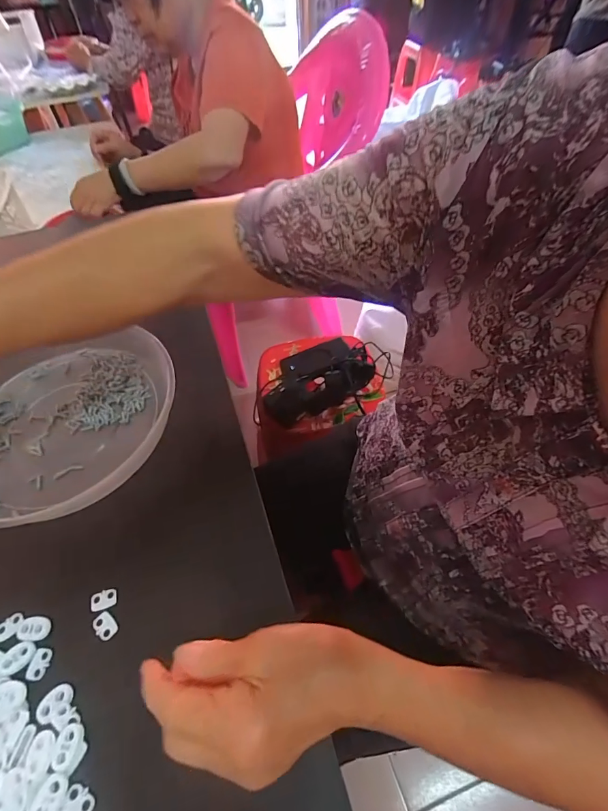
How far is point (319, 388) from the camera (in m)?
0.751
